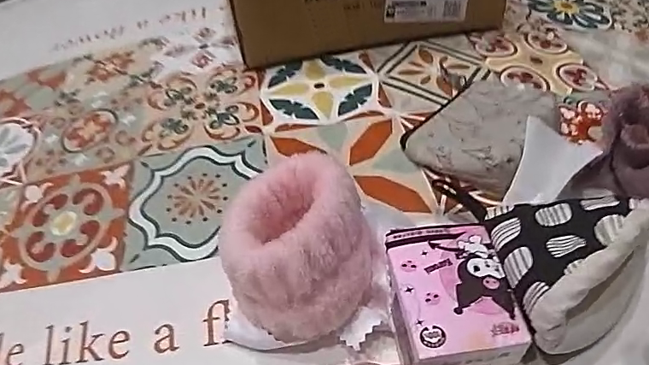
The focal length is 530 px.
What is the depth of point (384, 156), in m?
0.322
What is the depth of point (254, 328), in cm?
23.7
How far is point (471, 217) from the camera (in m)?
0.286
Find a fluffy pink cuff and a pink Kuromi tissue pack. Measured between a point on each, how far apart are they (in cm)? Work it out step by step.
Fluffy pink cuff: pixel (297, 249), depth ≈ 20.5 cm
Pink Kuromi tissue pack: pixel (458, 326), depth ≈ 20.8 cm
Offset in the image plane ≈ 7.3 cm
Depth offset = 20.8 - 20.5 = 0.3 cm
Total distance = √(offset in the image plane² + depth offset²) = √(7.3² + 0.3²) = 7.3 cm
